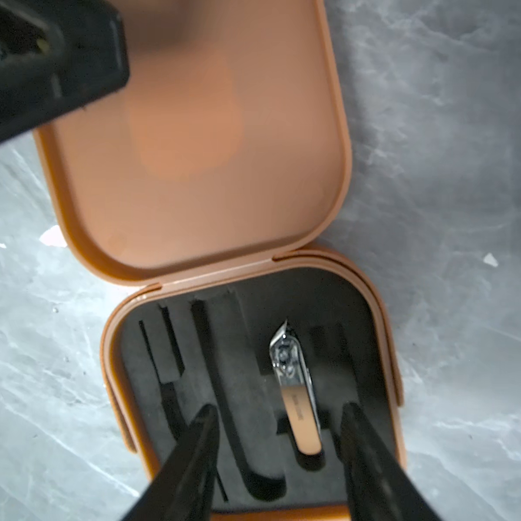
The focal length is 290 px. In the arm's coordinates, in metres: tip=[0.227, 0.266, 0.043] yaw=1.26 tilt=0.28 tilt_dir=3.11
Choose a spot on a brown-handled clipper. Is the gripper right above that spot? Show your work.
Brown-handled clipper: at (285, 348)
Where the gripper would land: (270, 389)
Offset right in the picture ≈ 0.005 m
Offset up in the picture ≈ 0.017 m
Picture right, in the arm's axes = (cos(yaw), sin(yaw)) = (cos(1.26), sin(1.26)) = (0.306, 0.952)
Picture up, in the arm's axes = (-sin(yaw), cos(yaw)) = (-0.952, 0.306)
Move = offset right · picture right + offset up · picture up = 0.005 · (0.306, 0.952) + 0.017 · (-0.952, 0.306) = (-0.015, 0.010) m
Target = tip + move = (0.227, 0.266) + (-0.015, 0.010) = (0.212, 0.276) m
Distance to move = √((-0.015)² + 0.010²) = 0.018 m
Lined up (within 0.02 m)? 0.018 < 0.02, so yes
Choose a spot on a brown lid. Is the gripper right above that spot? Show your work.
Brown lid: at (199, 170)
Where the gripper would land: (270, 389)
Offset right in the picture ≈ -0.027 m
Offset up in the picture ≈ 0.075 m
Picture right, in the arm's axes = (cos(yaw), sin(yaw)) = (cos(1.26), sin(1.26)) = (0.306, 0.952)
Picture up, in the arm's axes = (-sin(yaw), cos(yaw)) = (-0.952, 0.306)
Move = offset right · picture right + offset up · picture up = -0.027 · (0.306, 0.952) + 0.075 · (-0.952, 0.306) = (-0.080, -0.003) m
Target = tip + move = (0.227, 0.266) + (-0.080, -0.003) = (0.147, 0.263) m
Distance to move = √((-0.080)² + (-0.003)²) = 0.080 m
Lined up (within 0.02 m)? 0.080 ≥ 0.02, so no
